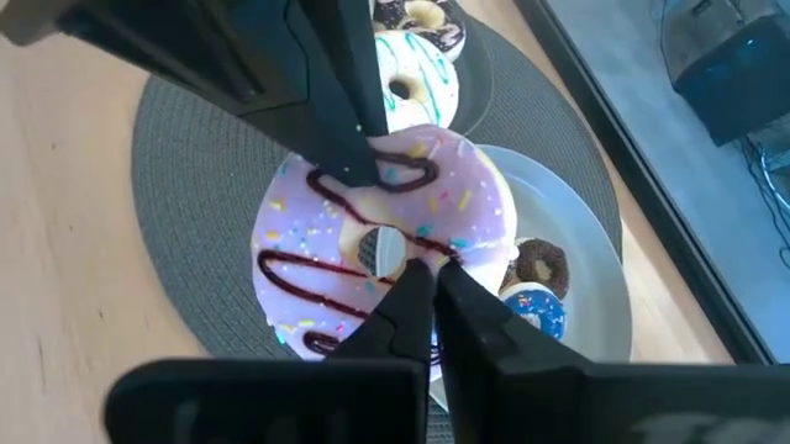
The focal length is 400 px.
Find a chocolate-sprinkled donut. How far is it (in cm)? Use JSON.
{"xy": [428, 17], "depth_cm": 31.0}
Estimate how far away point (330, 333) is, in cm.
11.9
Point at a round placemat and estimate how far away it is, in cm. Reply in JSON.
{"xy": [204, 159], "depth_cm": 23.4}
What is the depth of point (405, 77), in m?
0.277
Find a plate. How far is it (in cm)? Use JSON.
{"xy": [558, 220], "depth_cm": 31.6}
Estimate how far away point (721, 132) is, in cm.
250.5
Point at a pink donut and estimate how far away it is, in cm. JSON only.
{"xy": [440, 197], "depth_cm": 11.0}
